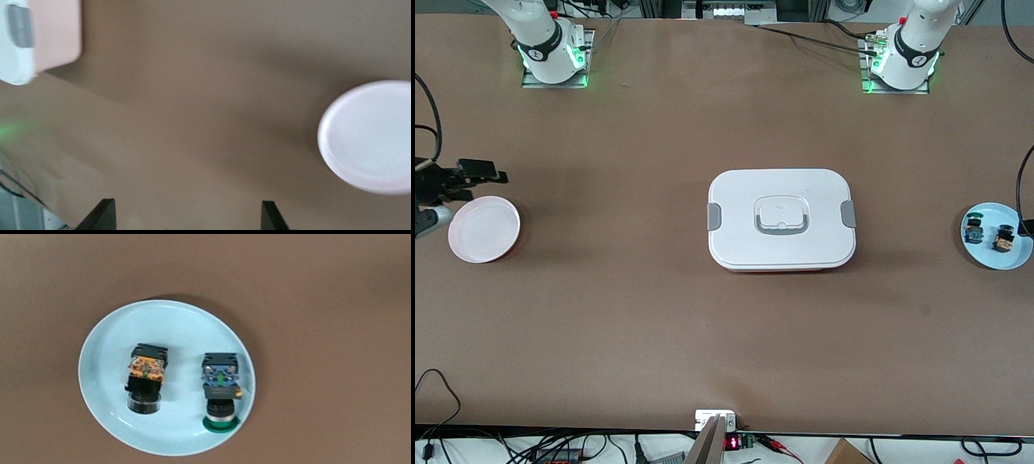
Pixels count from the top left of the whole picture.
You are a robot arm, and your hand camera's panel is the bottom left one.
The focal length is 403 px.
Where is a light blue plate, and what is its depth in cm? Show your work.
Position in the image: (107, 396)
Opposite edges: (87, 338), (247, 417)
Apparent span = √((247 - 87)² + (417 - 338)²) = 178 px
Physical span ≈ 18.3 cm
Depth = focal length × physical span / apparent span = 403 × 18.3 / 178 = 41.4 cm
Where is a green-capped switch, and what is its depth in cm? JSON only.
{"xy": [221, 388], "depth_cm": 39.2}
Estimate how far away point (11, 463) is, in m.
0.505
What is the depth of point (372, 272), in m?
0.362
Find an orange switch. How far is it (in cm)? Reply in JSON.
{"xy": [148, 377], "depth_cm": 39.5}
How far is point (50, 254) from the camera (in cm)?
39.0
